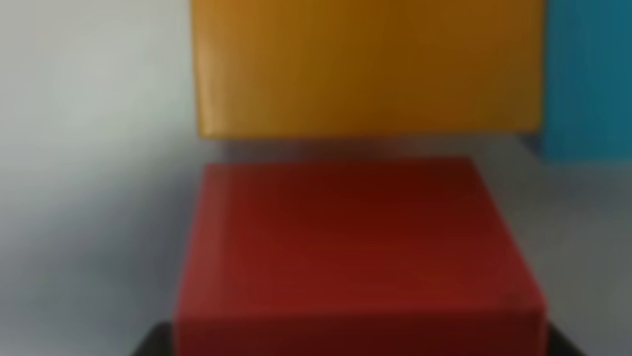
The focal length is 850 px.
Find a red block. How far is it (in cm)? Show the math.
Pixel: (362, 319)
Opposite edges: (177, 320), (546, 320)
Span in the image = 546 - 177 = 369 px
Real span ≈ 4.2 cm
Distance = focal length × real span / span in the image = 850 × 4.2 / 369 = 9.7 cm
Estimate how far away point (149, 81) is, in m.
0.135
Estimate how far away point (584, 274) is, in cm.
13.3
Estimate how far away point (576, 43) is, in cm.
10.1
